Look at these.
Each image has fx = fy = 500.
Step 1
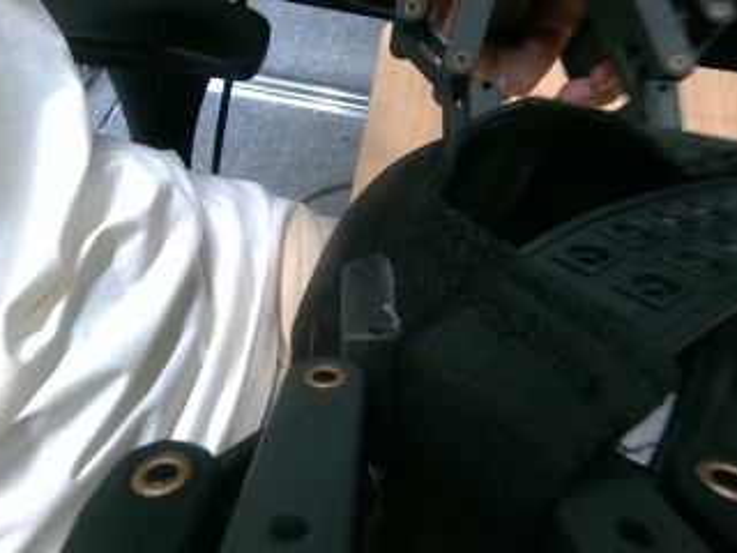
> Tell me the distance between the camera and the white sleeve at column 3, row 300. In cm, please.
21.3 cm
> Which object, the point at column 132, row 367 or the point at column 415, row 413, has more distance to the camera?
The point at column 132, row 367
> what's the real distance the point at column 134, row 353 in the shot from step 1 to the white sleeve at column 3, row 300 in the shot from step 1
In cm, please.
6.3 cm
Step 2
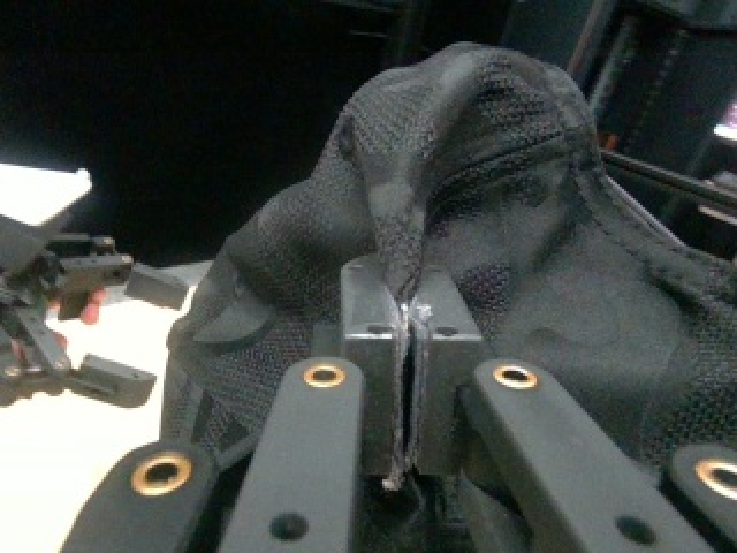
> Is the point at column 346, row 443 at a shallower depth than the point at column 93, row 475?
Yes
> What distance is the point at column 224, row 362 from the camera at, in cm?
15.3 cm
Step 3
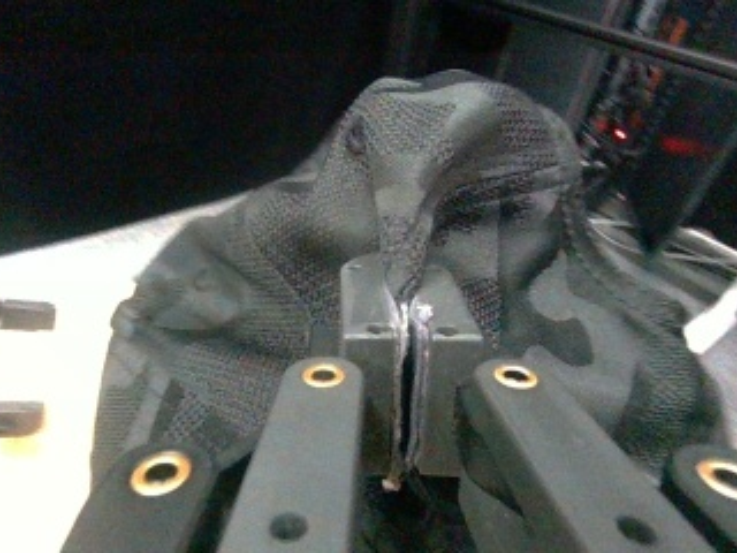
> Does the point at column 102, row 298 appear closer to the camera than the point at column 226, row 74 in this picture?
Yes
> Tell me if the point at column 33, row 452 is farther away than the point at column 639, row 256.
No
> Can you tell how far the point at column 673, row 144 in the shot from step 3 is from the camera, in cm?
167.6 cm
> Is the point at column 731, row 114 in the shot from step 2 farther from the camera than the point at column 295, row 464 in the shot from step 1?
Yes
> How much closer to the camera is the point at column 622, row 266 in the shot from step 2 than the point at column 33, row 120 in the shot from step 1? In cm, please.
10.3 cm
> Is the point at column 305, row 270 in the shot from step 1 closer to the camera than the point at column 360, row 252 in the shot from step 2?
No
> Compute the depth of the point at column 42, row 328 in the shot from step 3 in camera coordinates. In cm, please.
36.5 cm
